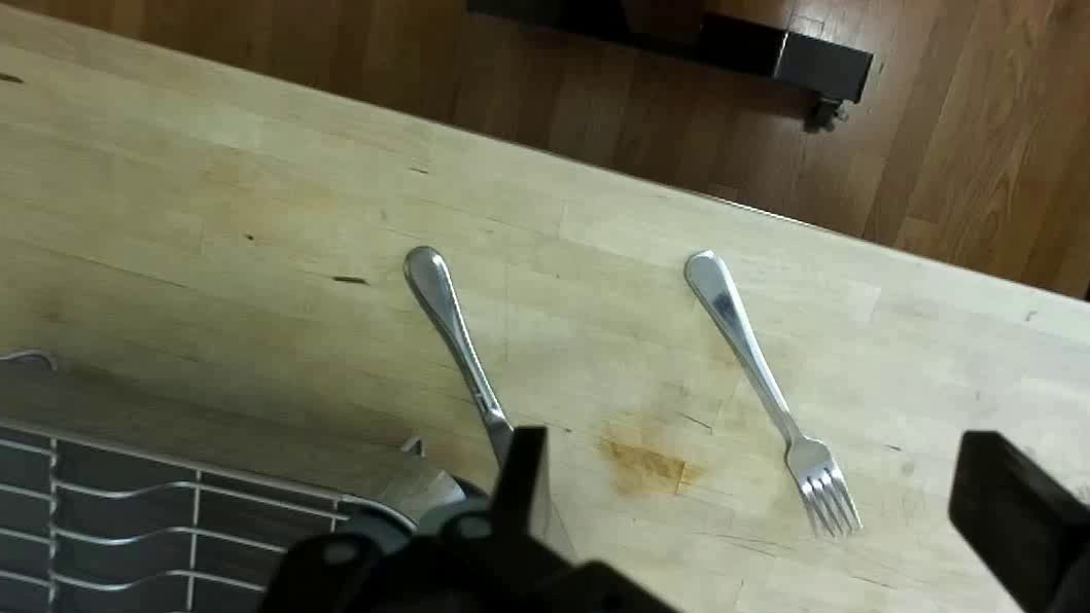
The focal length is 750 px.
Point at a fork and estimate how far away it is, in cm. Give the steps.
Location: (768, 393)
Edges: (699, 251), (845, 534)
Span in pixels = √((845 − 699)² + (534 − 251)²) = 318 px
Physical span ≈ 20.5 cm
Distance from the camera = focal length × physical span / span in pixels = 750 × 20.5 / 318 = 48.3 cm
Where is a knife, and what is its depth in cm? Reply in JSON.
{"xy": [461, 340], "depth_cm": 47.2}
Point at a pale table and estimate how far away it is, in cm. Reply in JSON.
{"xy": [283, 318], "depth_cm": 48.2}
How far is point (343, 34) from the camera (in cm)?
127.7
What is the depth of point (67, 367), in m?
0.501
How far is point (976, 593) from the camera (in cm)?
49.0
